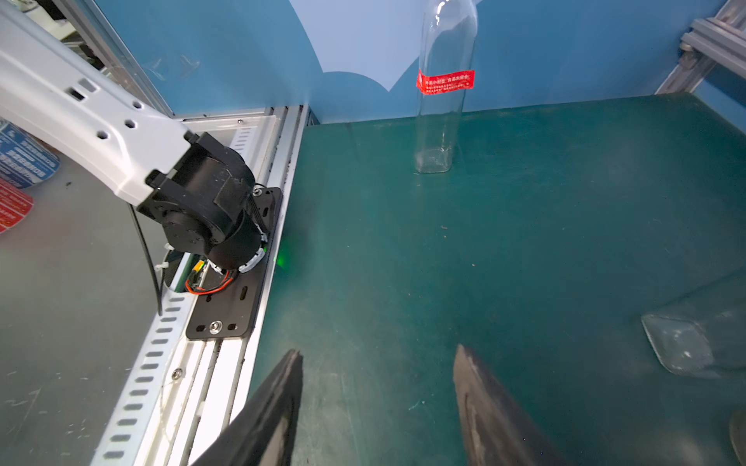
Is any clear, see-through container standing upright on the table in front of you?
Yes, there is.
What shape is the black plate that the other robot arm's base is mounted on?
The black mounting plate is a flat rectangle.
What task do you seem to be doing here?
I seem to be getting ready to pick up or arrange clear containers on the table.
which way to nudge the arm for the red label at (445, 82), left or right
right
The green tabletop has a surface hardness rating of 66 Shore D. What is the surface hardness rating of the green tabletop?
The green tabletop has a hardness rating of 66 Shore D.
